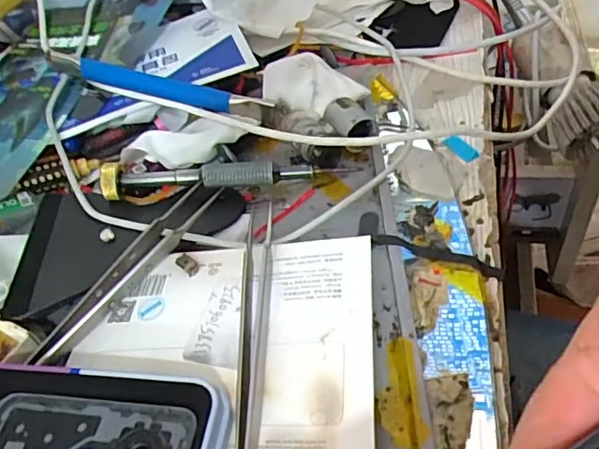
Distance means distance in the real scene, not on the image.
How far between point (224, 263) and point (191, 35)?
0.174 metres

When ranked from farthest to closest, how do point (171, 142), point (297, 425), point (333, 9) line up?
1. point (333, 9)
2. point (171, 142)
3. point (297, 425)

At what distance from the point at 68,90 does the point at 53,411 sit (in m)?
0.204

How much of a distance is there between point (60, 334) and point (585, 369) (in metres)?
0.184

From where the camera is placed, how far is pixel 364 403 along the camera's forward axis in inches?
6.79

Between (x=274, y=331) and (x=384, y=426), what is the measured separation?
0.052 m

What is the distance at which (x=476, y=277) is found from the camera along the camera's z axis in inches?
8.32

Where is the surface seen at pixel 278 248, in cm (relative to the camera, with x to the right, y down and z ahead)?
(-0.9, 1.0, 22.7)

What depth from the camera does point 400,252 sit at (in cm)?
22.0

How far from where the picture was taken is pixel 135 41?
0.329m

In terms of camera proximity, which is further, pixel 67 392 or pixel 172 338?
pixel 172 338

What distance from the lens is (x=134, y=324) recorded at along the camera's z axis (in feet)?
0.703

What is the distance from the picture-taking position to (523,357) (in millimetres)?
436

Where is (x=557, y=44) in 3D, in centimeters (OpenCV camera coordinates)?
(17.0, -11.9, 34.9)

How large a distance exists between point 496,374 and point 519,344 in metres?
0.293

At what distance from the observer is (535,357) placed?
43.4cm

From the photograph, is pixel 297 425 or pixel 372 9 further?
pixel 372 9

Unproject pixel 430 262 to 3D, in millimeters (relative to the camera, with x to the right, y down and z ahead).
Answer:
(54, 16, 217)

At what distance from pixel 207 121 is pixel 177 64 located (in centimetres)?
5.7

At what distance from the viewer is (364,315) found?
196 millimetres

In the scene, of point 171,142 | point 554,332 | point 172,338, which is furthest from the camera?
point 554,332

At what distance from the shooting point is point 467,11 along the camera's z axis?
37.1 centimetres

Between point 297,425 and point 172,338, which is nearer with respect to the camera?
point 297,425
